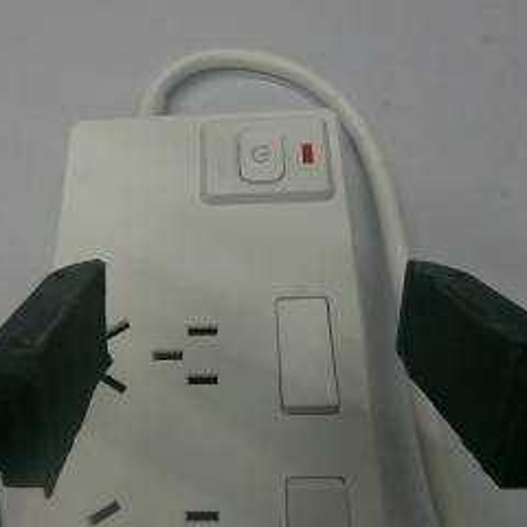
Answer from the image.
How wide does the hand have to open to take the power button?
1.2 cm wide.
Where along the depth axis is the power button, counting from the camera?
Roughly 14.4 cm from the viewpoint.
